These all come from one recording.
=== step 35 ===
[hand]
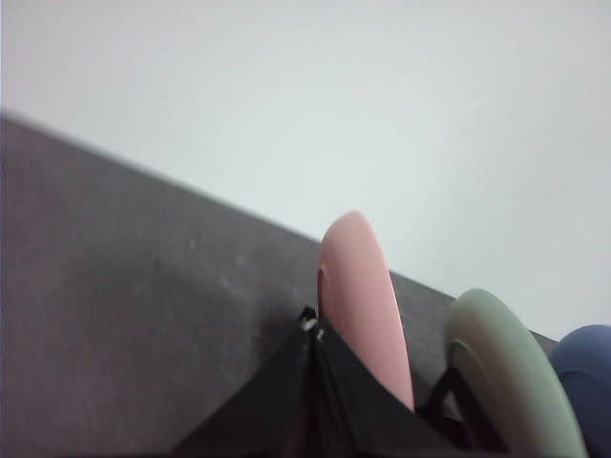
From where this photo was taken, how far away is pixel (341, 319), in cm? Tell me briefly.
Depth: 25.7 centimeters.
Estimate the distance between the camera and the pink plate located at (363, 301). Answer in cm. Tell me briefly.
Somewhere near 24.9 centimeters.
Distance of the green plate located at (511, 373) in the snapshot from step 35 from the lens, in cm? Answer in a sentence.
I'd estimate 30.2 centimeters.
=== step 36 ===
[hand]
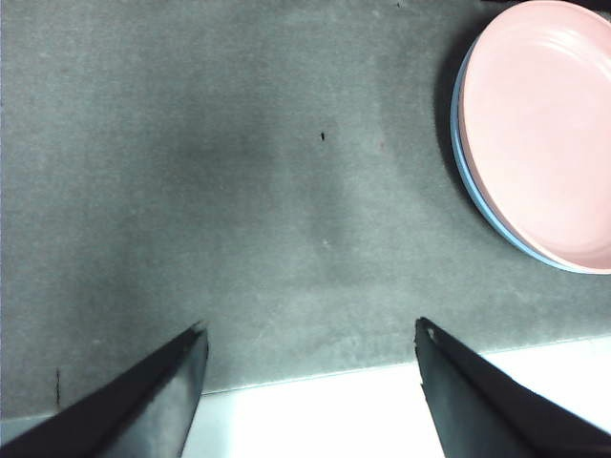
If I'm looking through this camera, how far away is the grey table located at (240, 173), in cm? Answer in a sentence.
The depth is 27.1 centimeters.
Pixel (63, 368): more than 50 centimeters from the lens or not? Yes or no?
No
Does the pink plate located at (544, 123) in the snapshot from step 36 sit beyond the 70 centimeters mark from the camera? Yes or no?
No
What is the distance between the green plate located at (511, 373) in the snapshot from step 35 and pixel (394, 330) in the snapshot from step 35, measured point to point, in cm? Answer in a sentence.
The distance is about 12.2 centimeters.
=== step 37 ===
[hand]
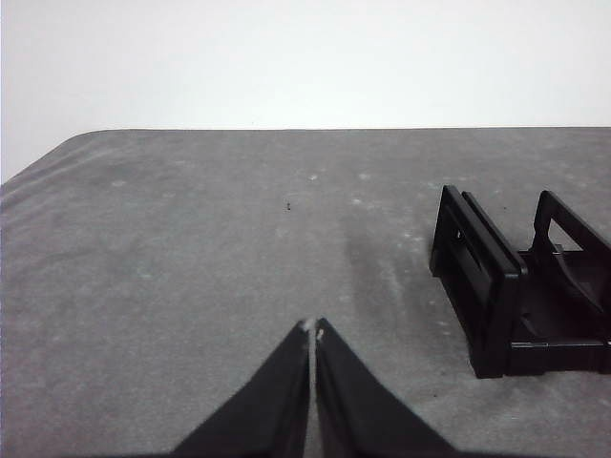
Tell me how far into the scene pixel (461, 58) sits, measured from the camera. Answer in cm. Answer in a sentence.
That's 65.9 centimeters.
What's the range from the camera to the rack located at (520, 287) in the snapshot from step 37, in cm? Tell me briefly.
23.4 centimeters, roughly.
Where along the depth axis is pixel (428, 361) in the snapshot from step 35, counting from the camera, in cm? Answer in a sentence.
That's 58.4 centimeters.
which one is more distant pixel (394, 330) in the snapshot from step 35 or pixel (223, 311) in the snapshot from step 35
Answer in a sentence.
The farther one is pixel (223, 311) in the snapshot from step 35.
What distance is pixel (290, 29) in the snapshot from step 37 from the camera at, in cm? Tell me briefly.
Close to 63.6 centimeters.
